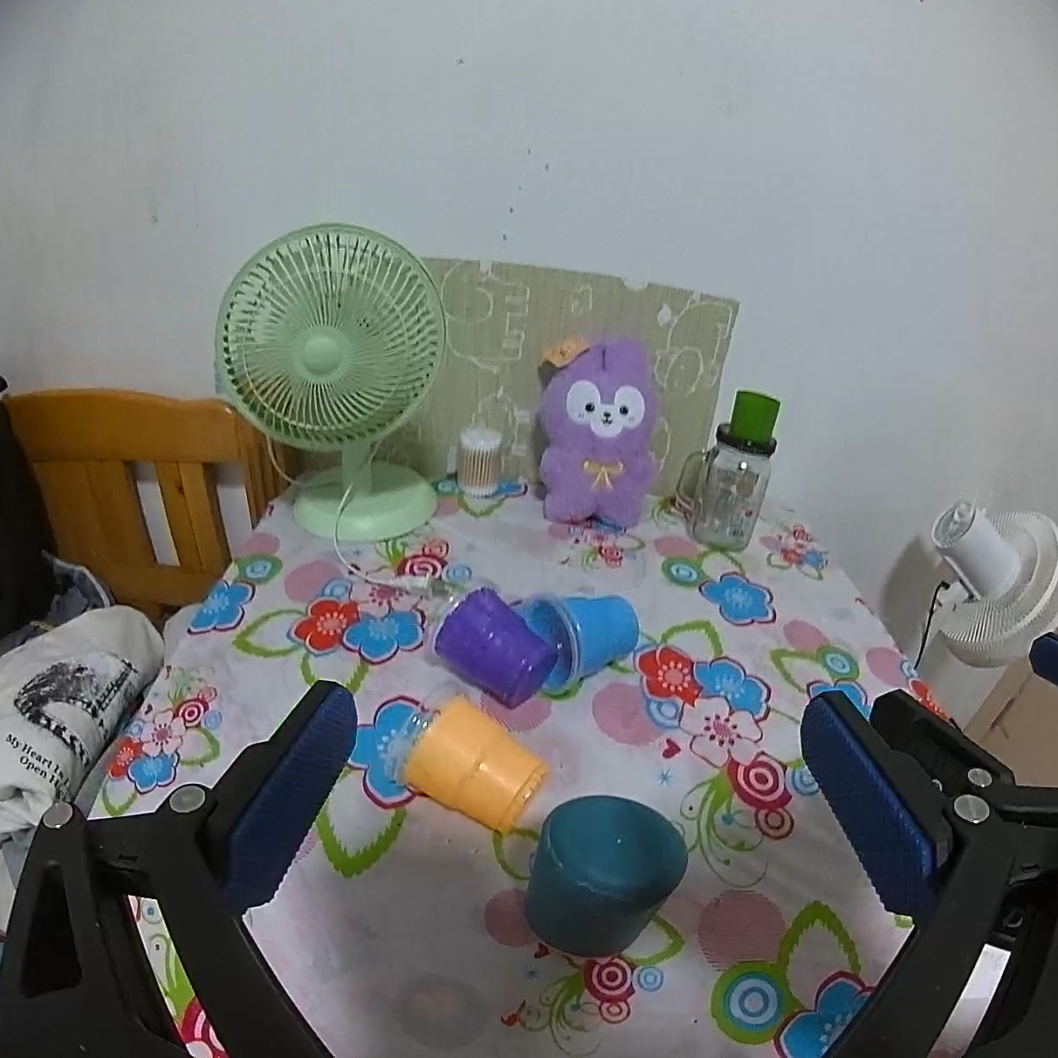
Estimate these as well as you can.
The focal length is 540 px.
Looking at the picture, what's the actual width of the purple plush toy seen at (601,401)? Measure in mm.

122 mm

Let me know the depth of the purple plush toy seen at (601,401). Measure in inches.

23.6 in

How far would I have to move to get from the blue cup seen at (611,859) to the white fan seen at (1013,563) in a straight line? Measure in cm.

83.8 cm

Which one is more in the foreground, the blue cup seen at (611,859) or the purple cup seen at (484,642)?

The blue cup

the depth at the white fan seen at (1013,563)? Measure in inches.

25.7 in

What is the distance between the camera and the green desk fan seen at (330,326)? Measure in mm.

389 mm

